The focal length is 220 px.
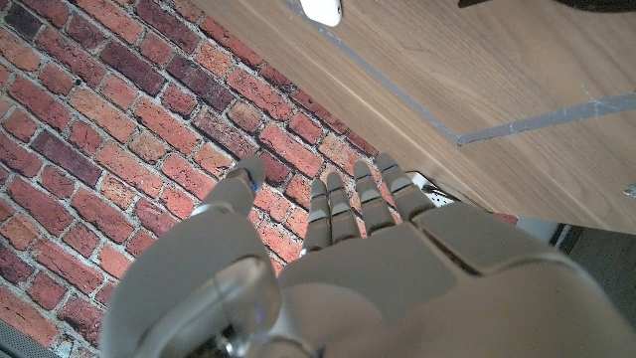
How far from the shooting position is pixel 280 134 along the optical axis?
58.8cm

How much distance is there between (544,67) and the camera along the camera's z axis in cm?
19.5

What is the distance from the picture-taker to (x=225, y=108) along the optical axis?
0.582 meters

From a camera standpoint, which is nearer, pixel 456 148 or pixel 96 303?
pixel 456 148

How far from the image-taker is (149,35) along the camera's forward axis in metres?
0.582

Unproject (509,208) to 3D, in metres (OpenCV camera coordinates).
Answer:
(0.380, 0.042, 0.428)

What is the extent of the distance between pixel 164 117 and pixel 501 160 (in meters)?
0.723

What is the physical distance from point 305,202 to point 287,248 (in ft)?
0.393

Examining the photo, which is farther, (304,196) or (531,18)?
(304,196)

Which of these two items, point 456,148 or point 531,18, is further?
point 456,148

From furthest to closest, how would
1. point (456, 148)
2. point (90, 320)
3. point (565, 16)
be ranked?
point (90, 320), point (456, 148), point (565, 16)

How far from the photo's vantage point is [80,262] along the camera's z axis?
0.556 metres

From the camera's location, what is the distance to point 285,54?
484 millimetres

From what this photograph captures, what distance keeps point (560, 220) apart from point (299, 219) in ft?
1.622

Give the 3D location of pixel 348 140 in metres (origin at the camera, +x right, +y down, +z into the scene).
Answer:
(0.097, -0.112, 0.608)

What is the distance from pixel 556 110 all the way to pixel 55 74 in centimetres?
99.8

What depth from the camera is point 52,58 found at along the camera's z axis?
57.6cm

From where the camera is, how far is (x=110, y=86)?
57.5 centimetres

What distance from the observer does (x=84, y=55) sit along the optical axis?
1.895ft

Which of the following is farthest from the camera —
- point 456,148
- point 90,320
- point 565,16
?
point 90,320

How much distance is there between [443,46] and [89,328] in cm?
88.4

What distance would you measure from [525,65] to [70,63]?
928 millimetres

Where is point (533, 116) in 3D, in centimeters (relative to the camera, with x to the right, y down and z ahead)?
(23.9, -6.8, 24.0)
